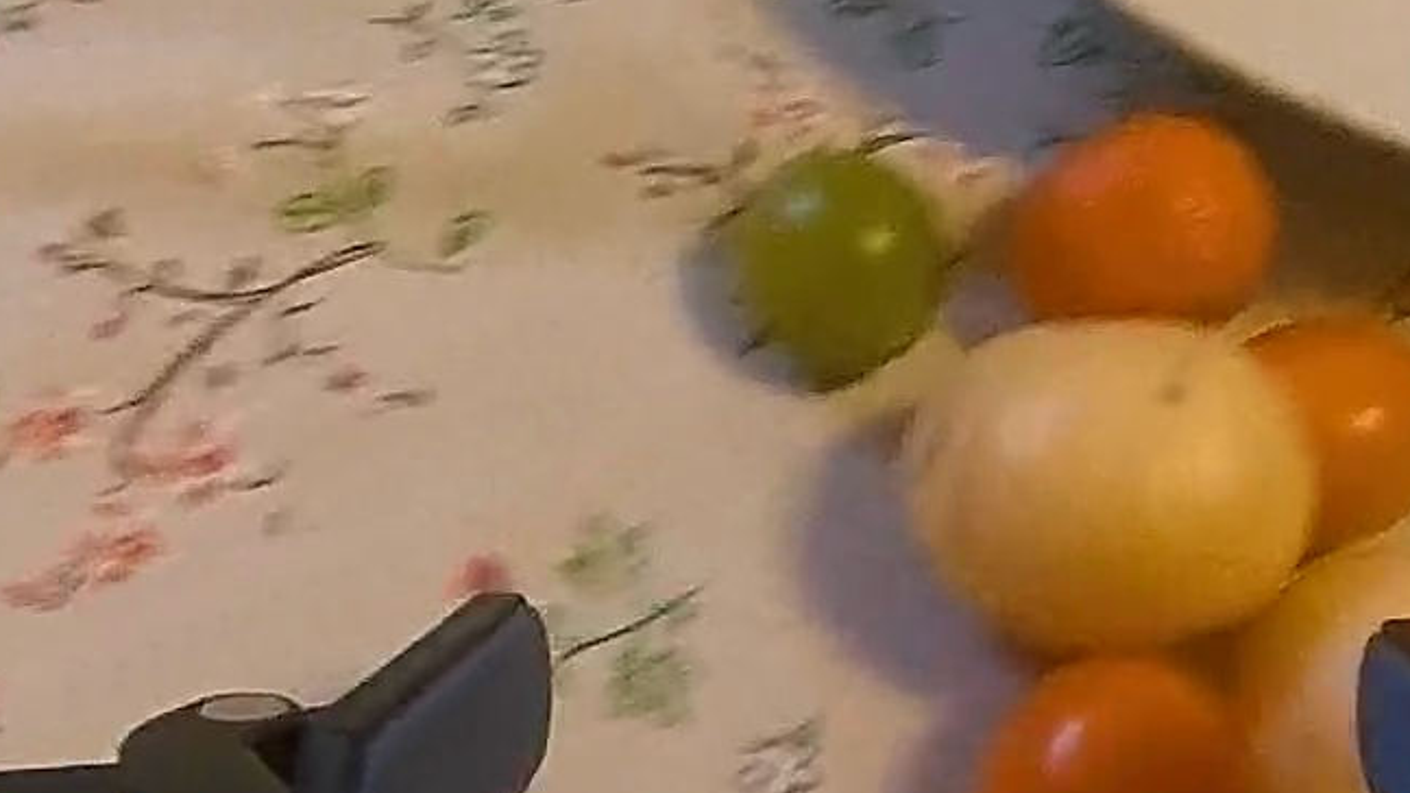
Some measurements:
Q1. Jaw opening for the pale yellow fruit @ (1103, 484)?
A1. 49 mm, roughly.

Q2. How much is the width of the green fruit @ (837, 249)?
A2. Around 29 mm, I'd say.

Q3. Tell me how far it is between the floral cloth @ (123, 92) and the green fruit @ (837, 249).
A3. About 107 mm apart.

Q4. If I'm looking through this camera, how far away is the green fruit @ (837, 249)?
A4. The green fruit @ (837, 249) sits about 212 mm away.

